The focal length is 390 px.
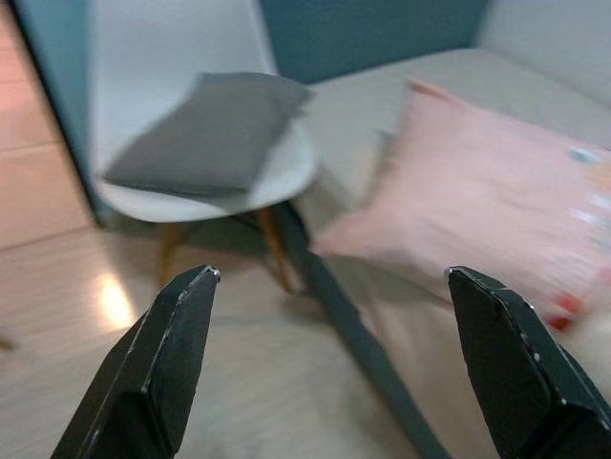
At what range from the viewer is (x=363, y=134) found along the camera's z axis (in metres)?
0.869

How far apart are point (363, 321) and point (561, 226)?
0.409 meters

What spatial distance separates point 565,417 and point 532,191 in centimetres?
54.6

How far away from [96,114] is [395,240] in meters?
0.652

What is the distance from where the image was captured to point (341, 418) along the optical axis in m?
0.826

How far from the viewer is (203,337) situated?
0.100 metres

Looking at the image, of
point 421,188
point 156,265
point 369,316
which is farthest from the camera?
point 156,265

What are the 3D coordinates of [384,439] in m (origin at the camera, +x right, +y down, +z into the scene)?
(0.158, 0.440, 0.811)

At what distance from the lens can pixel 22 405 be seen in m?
0.802

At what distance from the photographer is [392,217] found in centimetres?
55.0

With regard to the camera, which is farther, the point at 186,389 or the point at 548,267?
the point at 548,267

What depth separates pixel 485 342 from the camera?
89 mm

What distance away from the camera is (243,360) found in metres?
0.875

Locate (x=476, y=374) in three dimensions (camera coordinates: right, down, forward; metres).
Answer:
(0.040, 0.035, 0.093)

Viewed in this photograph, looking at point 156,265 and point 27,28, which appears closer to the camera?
point 27,28

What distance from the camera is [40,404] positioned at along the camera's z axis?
80.4 cm

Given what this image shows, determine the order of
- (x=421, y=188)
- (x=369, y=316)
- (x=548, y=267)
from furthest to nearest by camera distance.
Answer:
(x=369, y=316) → (x=421, y=188) → (x=548, y=267)

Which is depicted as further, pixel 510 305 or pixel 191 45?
pixel 191 45

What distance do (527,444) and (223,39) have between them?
0.926 meters

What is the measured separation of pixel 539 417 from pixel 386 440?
0.852 m

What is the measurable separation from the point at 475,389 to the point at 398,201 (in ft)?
1.594

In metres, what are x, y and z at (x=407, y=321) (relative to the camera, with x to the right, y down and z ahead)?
(0.163, 0.154, 0.646)

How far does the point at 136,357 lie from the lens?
0.072m
